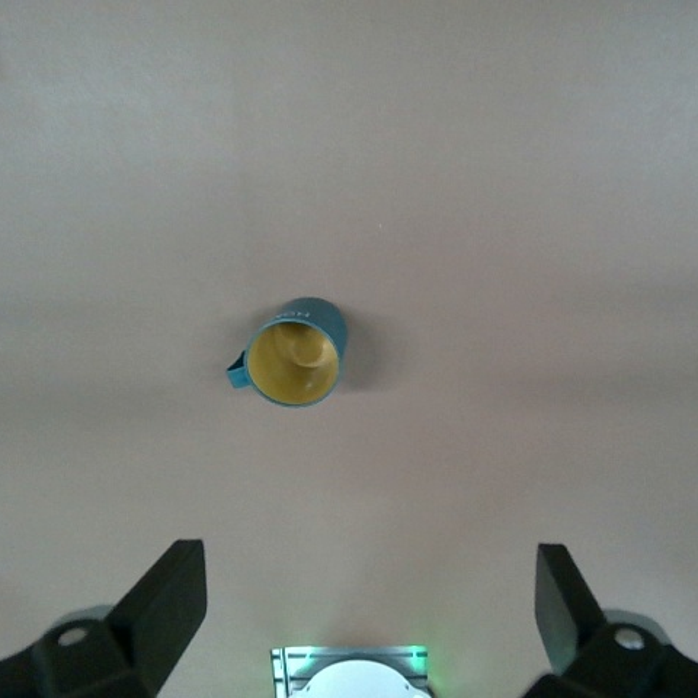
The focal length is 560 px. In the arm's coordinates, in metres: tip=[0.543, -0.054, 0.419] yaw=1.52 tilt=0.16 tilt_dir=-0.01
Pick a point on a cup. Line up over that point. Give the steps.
Cup: pixel (294, 372)
Where the gripper would land: (395, 296)
Gap right in the picture ≈ -0.103 m
Gap up in the picture ≈ -0.073 m
Picture right, in the arm's axes = (cos(yaw), sin(yaw)) = (cos(1.52), sin(1.52)) = (0.051, 0.999)
Picture up, in the arm's axes = (-sin(yaw), cos(yaw)) = (-0.999, 0.051)
Move = gap right × picture right + gap up × picture up = -0.103 × (0.051, 0.999) + (-0.073) × (-0.999, 0.051) = (0.068, -0.107) m
Target = tip + move = (0.543, -0.054) + (0.068, -0.107) = (0.611, -0.161) m
Distance to move = √(0.068² + (-0.107)²) = 0.127 m
Lined up already (within 0.02 m)? 0.127 ≥ 0.02, so no
